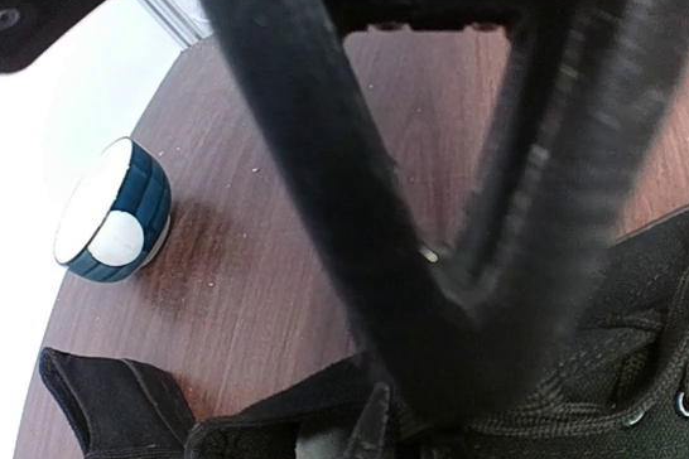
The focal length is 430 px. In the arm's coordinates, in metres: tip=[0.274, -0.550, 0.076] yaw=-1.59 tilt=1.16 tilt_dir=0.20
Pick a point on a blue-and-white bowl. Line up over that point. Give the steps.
Blue-and-white bowl: pixel (114, 223)
Going straight down, the gripper lands at: (482, 422)
Error right in the picture ≈ -0.213 m
Error up in the picture ≈ 0.105 m
Picture right, in the arm's axes = (cos(yaw), sin(yaw)) = (cos(-1.59), sin(-1.59)) = (-0.019, -1.000)
Picture up, in the arm's axes = (-sin(yaw), cos(yaw)) = (1.000, -0.019)
Move = error right × picture right + error up × picture up = -0.213 × (-0.019, -1.000) + 0.105 × (1.000, -0.019) = (0.109, 0.211) m
Goal = tip + move = (0.274, -0.550) + (0.109, 0.211) = (0.383, -0.339) m
Distance to move = √(0.109² + 0.211²) = 0.237 m
Lined up already (within 0.02 m)? 0.237 ≥ 0.02, so no
